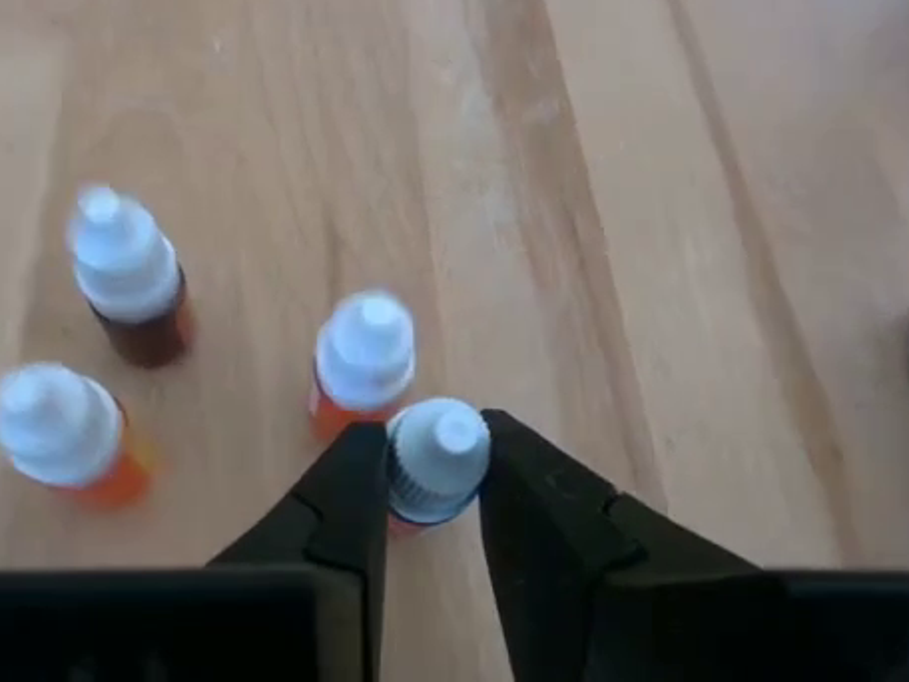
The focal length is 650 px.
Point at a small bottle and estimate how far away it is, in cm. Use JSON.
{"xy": [128, 272], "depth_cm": 10.9}
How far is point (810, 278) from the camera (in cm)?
17.1
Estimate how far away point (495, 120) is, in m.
0.18
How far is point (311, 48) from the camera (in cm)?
18.3
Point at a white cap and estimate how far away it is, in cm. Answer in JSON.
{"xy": [437, 431], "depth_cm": 9.1}
